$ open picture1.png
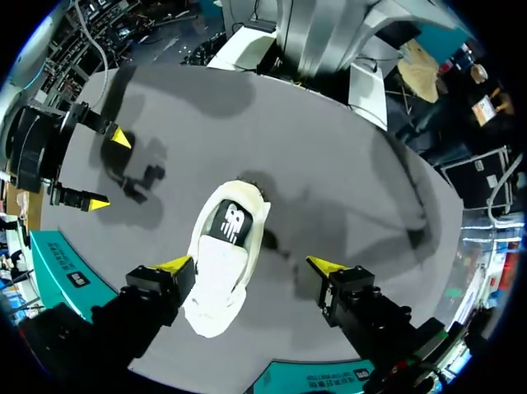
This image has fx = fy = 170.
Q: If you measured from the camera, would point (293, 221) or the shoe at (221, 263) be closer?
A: the shoe at (221, 263)
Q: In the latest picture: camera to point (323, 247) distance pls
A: 30.0 cm
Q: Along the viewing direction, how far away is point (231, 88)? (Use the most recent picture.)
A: 32.9 cm
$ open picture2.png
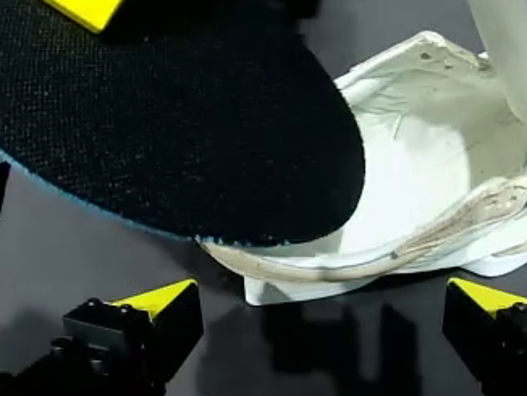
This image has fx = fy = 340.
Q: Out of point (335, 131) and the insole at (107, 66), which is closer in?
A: the insole at (107, 66)
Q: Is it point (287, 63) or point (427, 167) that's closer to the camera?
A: point (287, 63)
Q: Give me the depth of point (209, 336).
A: 20.9 cm
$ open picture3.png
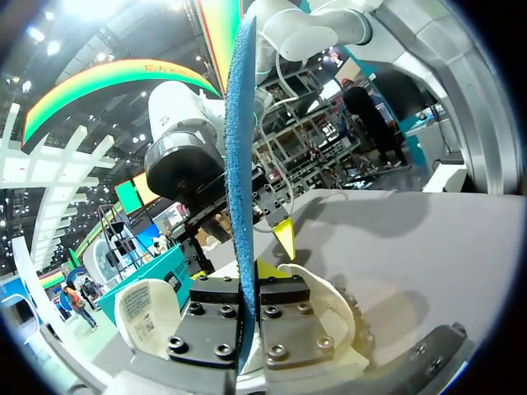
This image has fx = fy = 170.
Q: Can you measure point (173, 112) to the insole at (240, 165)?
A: 21.2 cm
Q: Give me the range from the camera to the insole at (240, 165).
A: 6.5 cm
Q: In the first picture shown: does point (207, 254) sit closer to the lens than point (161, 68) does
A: yep
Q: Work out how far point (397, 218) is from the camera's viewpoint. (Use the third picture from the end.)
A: 30.6 cm
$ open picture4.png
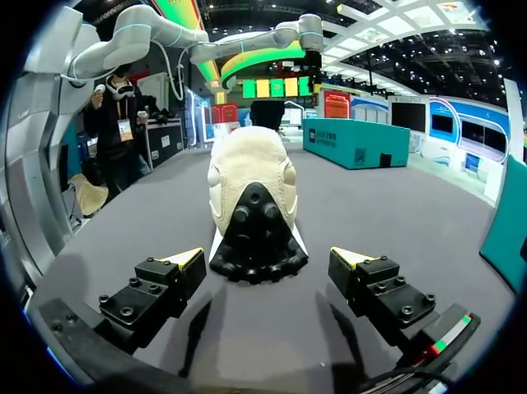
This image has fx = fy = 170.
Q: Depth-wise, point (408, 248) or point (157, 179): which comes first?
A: point (408, 248)
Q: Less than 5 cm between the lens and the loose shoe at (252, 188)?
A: nope
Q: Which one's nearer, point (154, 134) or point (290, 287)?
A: point (290, 287)
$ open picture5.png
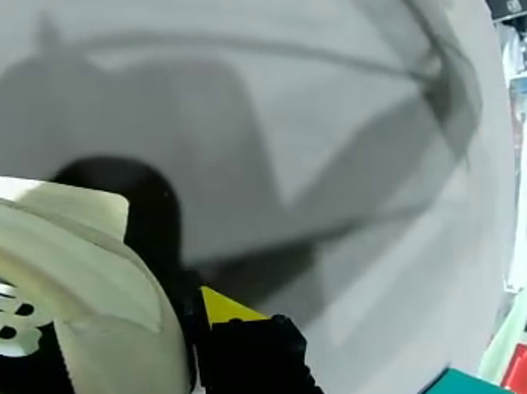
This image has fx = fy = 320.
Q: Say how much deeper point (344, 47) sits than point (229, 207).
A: 4.2 cm
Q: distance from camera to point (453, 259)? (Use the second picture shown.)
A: 13.7 cm
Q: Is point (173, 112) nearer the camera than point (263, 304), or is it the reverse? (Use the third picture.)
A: point (263, 304)
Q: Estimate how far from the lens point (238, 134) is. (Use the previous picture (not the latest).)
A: 12.9 cm
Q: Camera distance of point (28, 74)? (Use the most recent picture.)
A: 11.2 cm
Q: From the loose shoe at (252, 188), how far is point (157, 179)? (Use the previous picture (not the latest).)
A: 42.4 cm
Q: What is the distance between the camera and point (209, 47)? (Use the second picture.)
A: 8.5 cm
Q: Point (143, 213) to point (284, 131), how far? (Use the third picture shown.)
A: 698.5 cm
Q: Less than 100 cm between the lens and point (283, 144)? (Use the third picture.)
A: nope
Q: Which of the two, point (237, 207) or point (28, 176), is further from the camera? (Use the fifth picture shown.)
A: point (237, 207)
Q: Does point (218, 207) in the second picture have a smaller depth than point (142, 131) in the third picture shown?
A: yep
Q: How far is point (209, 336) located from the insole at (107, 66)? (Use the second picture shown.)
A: 18.4 cm
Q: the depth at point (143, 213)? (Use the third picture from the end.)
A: 640.9 cm
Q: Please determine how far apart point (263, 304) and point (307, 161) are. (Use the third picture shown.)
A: 247.2 cm
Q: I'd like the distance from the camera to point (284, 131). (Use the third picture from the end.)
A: 222.1 cm
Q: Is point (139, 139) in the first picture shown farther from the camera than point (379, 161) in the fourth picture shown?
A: nope
